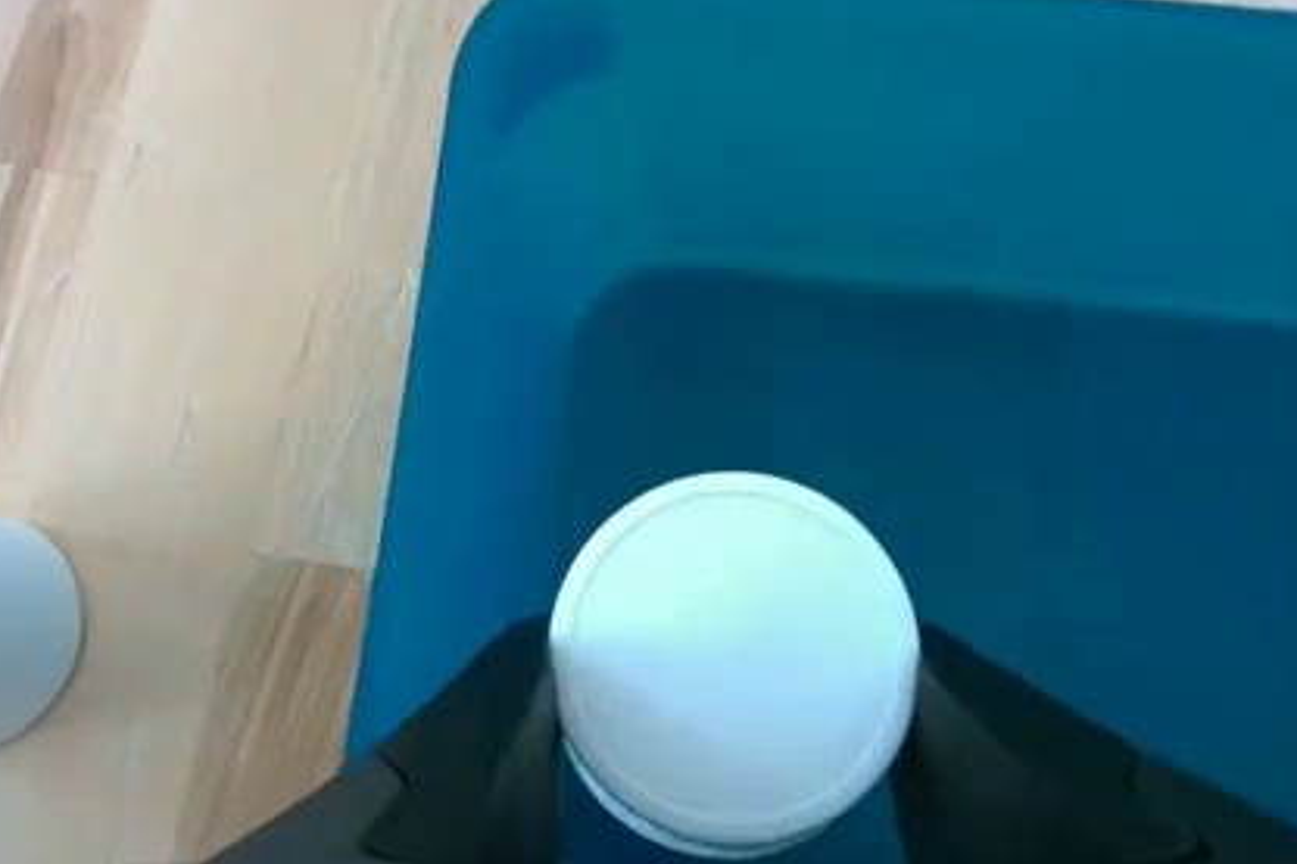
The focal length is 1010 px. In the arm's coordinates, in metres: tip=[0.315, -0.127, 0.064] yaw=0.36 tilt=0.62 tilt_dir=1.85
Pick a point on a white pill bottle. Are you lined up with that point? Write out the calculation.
White pill bottle: at (740, 662)
Going straight down, the gripper lands at: (725, 665)
Offset right in the image ≈ 0.000 m
Offset up in the image ≈ 0.000 m
Image right, in the arm's axes = (cos(yaw), sin(yaw)) = (cos(0.36), sin(0.36)) = (0.936, 0.352)
Image up, in the arm's axes = (-sin(yaw), cos(yaw)) = (-0.352, 0.936)
Move = offset right · image right + offset up · image up = 0.000 · (0.936, 0.352) + 0.000 · (-0.352, 0.936) = (0.000, 0.000) m
Target = tip + move = (0.315, -0.127) + (0.000, 0.000) = (0.315, -0.127) m
Length of the move = √(0.000² + 0.000²) = 0.000 m
Lined up (within 0.02 m)? 0.000 < 0.02, so yes
